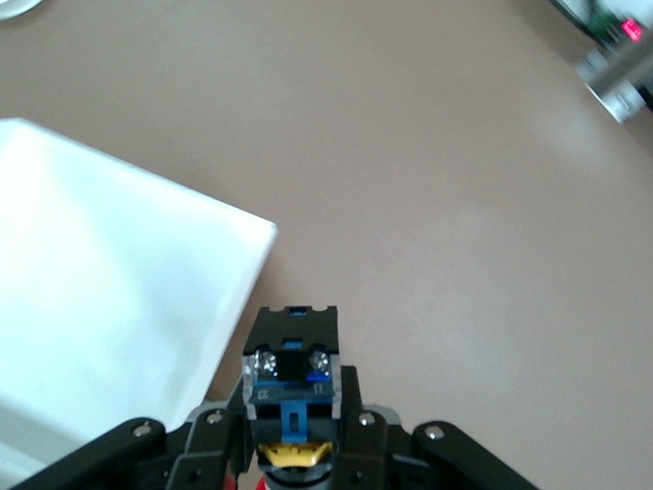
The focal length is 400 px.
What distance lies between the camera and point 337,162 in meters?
0.476

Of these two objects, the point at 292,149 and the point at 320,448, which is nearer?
the point at 320,448

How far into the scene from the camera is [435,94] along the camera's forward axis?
18.82 inches

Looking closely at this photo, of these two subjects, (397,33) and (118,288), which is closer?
(118,288)

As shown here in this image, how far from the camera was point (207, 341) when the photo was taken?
0.315 metres

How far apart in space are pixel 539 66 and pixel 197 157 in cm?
43.1

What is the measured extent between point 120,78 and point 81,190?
0.245 metres

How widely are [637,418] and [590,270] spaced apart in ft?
0.540

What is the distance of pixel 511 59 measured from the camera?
47.7cm

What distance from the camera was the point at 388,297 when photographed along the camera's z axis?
1.492ft

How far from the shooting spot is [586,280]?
444 mm

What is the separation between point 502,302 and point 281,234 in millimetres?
267

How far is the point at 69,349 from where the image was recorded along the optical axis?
1.060ft

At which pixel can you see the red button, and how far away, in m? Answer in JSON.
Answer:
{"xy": [294, 382], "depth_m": 0.126}

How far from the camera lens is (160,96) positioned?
0.499 meters

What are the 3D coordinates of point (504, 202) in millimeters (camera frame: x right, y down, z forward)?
(205, -51, 459)

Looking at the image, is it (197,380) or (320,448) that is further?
(197,380)

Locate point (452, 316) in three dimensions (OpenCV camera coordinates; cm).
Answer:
(14.0, 8.0, 44.8)
